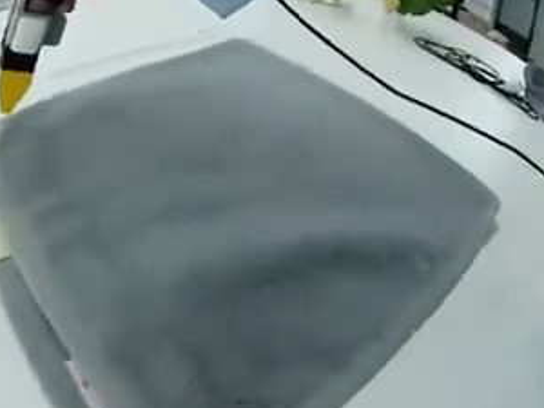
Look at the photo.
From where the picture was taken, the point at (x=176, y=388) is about 15 cm away.
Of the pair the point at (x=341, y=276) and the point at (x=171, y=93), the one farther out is the point at (x=171, y=93).
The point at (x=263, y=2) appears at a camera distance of 78 cm.
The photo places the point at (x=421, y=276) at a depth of 23 cm.
